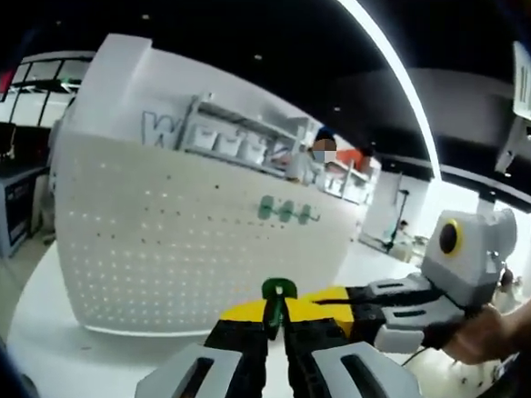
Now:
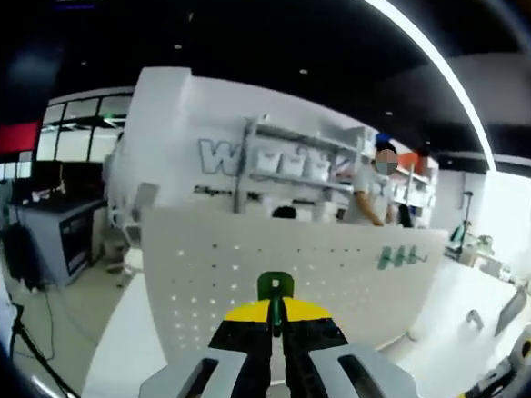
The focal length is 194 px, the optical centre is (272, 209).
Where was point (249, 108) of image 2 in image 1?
[197, 86]
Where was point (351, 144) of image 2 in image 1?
[292, 132]
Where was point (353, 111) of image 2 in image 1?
[300, 102]
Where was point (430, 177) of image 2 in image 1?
[370, 176]
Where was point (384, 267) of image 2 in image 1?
[266, 217]
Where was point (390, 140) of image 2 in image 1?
[334, 135]
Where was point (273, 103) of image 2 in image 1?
[222, 83]
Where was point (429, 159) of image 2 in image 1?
[372, 159]
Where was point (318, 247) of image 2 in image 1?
[187, 177]
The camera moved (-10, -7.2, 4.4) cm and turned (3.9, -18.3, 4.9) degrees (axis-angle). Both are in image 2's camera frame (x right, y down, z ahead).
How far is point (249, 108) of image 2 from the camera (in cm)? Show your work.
Match in image 1: (197, 86)
Lens distortion: too large to triangulate
Estimated depth ≈ 247.7 cm
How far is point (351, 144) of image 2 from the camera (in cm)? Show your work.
Match in image 1: (292, 132)
Lens distortion: too large to triangulate
Estimated depth ≈ 276.3 cm
